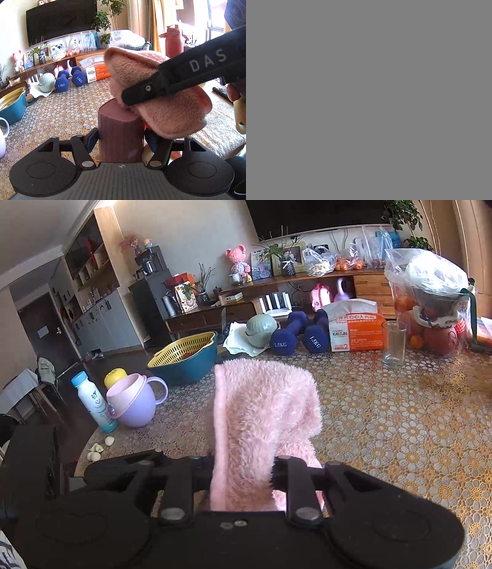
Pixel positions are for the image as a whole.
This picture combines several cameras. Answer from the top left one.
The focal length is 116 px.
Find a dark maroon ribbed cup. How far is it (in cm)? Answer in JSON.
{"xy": [120, 132], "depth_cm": 10.8}
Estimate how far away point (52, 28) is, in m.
1.285
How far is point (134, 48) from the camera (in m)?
0.504
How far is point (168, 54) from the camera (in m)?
0.525
